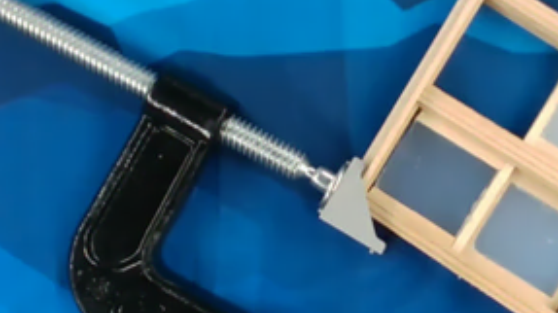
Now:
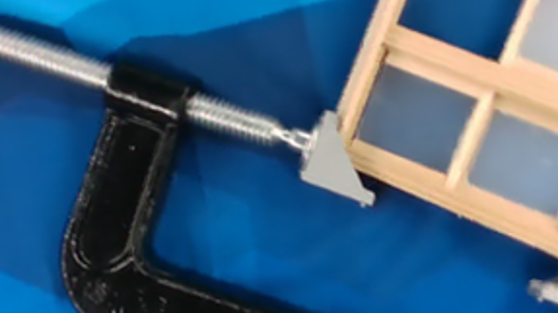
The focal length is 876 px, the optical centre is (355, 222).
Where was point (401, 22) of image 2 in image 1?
[437, 84]
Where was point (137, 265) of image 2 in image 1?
[144, 270]
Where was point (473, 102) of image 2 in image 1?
[493, 172]
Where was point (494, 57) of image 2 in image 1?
[520, 133]
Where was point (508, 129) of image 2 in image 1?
[521, 204]
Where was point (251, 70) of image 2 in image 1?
[287, 103]
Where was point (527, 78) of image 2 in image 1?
[547, 160]
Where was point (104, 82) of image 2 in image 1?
[145, 89]
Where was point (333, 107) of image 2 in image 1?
[361, 154]
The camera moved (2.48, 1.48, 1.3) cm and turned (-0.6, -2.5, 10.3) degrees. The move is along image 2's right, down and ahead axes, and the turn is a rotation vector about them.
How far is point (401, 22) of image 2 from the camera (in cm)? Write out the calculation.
Match in image 1: (437, 84)
Lens distortion: small
Without the rotation = (437, 84) rotated by (0.6, 2.5, -10.3) degrees = (449, 58)
Disparity in x = 449 - 401 = 48 px
Pixels from centre = 449 - 355 = 94 px
Depth = (focal length * move right - pixels from centre * move ahead) / disparity = (876 * 2.48 - 94 * 1.3) / 48 = (2172.48 - 122.2) / 48 = 2050.28 / 48 = 42.7 cm
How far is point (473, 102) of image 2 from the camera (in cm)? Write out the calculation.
Match in image 1: (493, 172)
Lens distortion: small
Without the rotation = (493, 172) rotated by (0.6, 2.5, -10.3) degrees = (520, 135)
Disparity in x = 520 - 473 = 47 px
Pixels from centre = 520 - 355 = 165 px
Depth = (focal length * move right - pixels from centre * move ahead) / disparity = (876 * 2.48 - 165 * 1.3) / 47 = (2172.48 - 214.5) / 47 = 1957.98 / 47 = 41.7 cm
